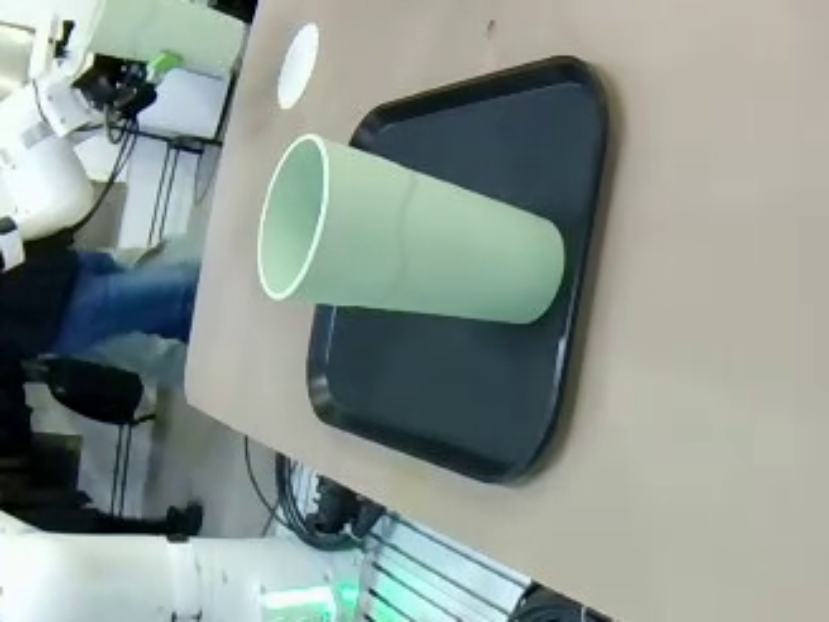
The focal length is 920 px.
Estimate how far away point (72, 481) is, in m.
3.879
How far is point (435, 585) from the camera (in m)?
0.874
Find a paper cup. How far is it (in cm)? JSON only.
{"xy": [357, 228], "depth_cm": 43.0}
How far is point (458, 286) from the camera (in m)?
0.491
